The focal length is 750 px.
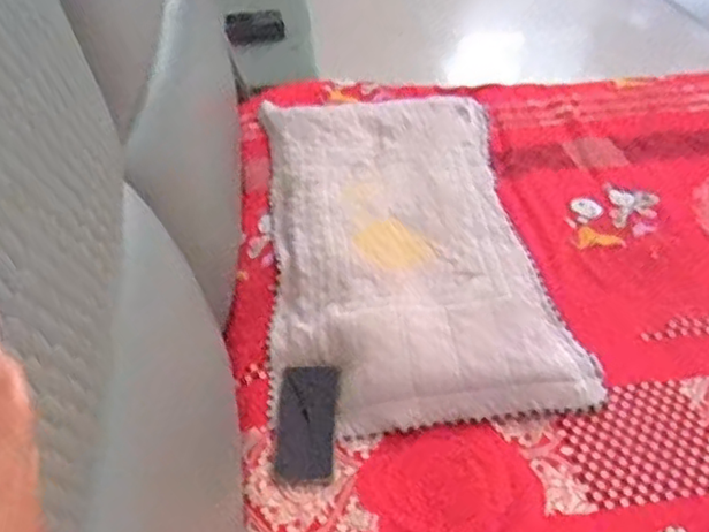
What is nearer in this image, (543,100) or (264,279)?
(264,279)

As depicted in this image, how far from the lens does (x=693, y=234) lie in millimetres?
1162

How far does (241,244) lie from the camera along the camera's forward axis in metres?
1.16

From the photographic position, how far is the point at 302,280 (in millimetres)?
1053

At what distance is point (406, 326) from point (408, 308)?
1.41 inches

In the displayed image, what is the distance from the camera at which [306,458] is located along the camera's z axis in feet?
2.97

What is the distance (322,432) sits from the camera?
0.92 m

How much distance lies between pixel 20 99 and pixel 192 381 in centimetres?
45.3

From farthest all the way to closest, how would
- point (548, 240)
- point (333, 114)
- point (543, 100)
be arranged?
point (543, 100)
point (333, 114)
point (548, 240)

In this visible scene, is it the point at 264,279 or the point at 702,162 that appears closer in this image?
the point at 264,279

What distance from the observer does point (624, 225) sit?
120.6 centimetres

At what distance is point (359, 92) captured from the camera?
59.98 inches

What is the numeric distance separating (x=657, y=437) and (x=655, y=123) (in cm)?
71.9

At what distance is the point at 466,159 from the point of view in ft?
4.17

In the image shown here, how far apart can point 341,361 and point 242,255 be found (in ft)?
0.90

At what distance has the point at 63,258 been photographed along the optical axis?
0.51 meters

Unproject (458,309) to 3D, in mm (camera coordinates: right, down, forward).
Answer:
(139, 58, 1002)

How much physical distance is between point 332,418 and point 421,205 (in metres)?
0.39

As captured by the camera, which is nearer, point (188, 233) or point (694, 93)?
point (188, 233)

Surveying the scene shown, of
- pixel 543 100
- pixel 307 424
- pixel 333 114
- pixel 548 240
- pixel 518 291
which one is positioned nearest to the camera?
pixel 307 424

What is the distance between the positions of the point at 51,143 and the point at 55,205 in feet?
0.15

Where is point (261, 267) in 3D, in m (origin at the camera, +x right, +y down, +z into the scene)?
(-0.136, 0.003, 1.099)

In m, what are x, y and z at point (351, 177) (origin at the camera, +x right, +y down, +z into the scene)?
(-0.005, -0.145, 1.233)
